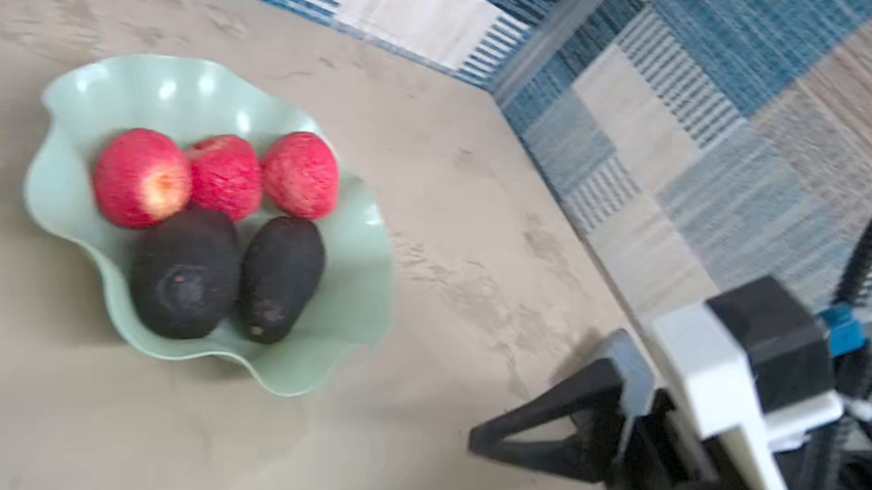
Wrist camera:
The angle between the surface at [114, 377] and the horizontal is 0 degrees.
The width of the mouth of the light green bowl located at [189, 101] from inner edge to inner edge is 0.208 m.
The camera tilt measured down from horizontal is 30 degrees.
